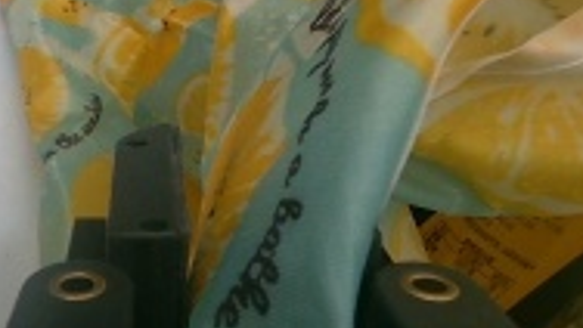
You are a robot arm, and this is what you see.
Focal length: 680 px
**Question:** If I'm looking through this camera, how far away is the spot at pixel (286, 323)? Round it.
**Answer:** Roughly 8 cm

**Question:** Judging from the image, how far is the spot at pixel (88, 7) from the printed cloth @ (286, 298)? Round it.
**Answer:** Roughly 16 cm

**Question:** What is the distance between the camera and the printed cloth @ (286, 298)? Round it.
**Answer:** Roughly 8 cm

